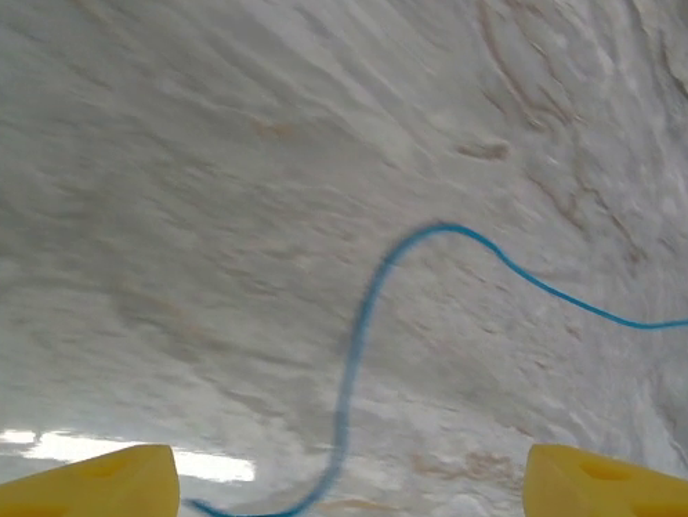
I need to know which is nearer the camera, the surface at column 386, row 210 or the surface at column 149, row 419.

surface at column 149, row 419

need distance the surface at column 386, row 210 to the surface at column 486, row 170
(Unit: inches) Number only.

1.8

Which one's nearer, the surface at column 486, row 170 or the surface at column 225, row 495?

surface at column 225, row 495

depth from camera for the surface at column 398, row 513
(Unit: inches) Number only.

7.5

Distance of the surface at column 615, row 172 from the lens, in inches? Number only.

9.0

Checking: how far is the surface at column 390, row 473 from my camera right now, in inches? Number only.

7.4

how far away is the surface at column 149, row 419 from the surface at column 225, row 495
(Unit: inches) Number only.

1.4

